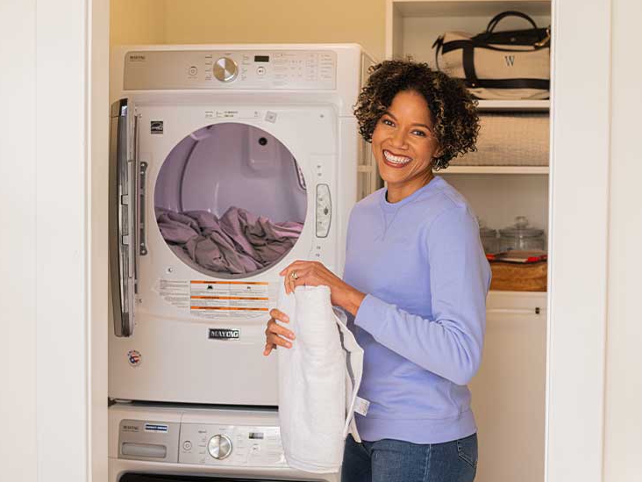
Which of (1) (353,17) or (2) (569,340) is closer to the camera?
(2) (569,340)

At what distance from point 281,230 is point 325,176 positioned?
0.23m

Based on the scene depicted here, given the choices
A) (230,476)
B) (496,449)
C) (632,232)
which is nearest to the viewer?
(632,232)

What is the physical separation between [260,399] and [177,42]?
67.4 inches

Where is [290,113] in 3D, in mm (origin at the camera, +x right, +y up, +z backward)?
(-80, 336, -2371)

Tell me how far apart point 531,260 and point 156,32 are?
64.9 inches

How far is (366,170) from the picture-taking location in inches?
101

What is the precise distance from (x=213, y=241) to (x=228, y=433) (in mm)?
531

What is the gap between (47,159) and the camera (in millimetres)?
1724

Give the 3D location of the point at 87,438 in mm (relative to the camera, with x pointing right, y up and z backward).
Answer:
(-454, -383, -1739)

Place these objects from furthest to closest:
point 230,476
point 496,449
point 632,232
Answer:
1. point 496,449
2. point 230,476
3. point 632,232

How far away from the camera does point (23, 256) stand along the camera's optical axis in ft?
5.77

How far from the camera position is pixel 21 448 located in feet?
5.85

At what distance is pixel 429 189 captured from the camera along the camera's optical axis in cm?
181

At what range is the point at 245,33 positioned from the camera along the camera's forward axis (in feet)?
11.5

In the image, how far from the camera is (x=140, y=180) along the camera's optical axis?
2.40 m

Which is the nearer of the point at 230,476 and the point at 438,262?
the point at 438,262

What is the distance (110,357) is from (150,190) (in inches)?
18.5

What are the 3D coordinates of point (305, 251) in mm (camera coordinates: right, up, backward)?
(-41, -28, -2381)

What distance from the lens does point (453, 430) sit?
5.69 feet

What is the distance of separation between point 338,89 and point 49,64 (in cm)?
83

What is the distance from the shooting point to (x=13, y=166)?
1.75 meters

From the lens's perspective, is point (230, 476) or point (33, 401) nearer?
point (33, 401)
